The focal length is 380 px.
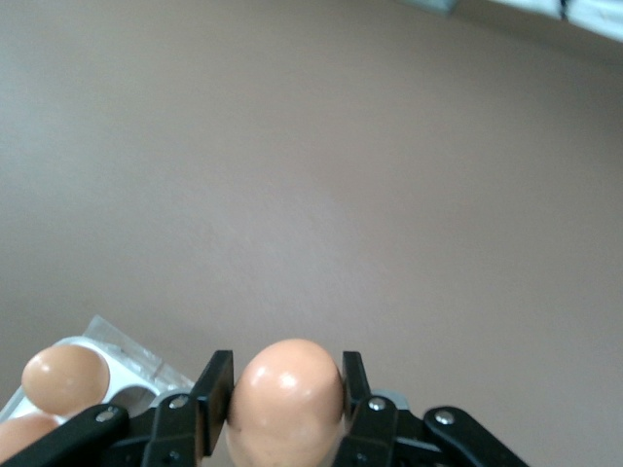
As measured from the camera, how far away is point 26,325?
297 millimetres

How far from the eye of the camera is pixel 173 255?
12.26 inches

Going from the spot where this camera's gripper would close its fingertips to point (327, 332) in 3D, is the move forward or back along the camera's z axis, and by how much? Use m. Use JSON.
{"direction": "forward", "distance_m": 0.117}

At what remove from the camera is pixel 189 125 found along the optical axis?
0.361m

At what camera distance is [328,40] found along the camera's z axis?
392 mm

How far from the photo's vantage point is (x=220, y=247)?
311 mm

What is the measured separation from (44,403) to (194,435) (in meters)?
0.178

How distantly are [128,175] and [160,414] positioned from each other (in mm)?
286

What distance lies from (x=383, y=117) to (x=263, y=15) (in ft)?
0.622

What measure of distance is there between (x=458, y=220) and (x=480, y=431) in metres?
0.229

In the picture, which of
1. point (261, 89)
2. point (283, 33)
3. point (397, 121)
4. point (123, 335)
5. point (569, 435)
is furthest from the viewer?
point (283, 33)

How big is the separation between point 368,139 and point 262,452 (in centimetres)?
27.4

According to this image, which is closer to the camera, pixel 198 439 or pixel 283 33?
pixel 198 439

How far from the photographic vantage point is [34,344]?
0.290m

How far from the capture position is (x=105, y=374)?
23.9 cm

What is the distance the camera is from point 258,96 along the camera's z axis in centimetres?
36.9

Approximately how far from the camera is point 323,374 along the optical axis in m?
0.149

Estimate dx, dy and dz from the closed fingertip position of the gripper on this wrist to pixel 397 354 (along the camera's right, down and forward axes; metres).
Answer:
(0.071, 0.027, 0.108)

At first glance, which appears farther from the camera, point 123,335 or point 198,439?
point 123,335

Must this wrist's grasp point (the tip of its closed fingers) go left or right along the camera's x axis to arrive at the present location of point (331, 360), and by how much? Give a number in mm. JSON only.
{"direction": "right", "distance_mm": 18}

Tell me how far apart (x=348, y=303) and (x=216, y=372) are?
0.162 meters

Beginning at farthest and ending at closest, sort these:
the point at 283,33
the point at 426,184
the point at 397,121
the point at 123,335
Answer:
the point at 283,33
the point at 397,121
the point at 426,184
the point at 123,335

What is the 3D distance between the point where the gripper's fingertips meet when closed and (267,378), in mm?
20

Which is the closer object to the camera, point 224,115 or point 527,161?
point 527,161

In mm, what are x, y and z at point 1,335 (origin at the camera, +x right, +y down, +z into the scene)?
(-247, 79, 295)

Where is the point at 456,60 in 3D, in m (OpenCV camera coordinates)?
(0.141, -0.173, 0.371)

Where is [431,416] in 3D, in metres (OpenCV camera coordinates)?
(0.034, 0.052, 0.107)
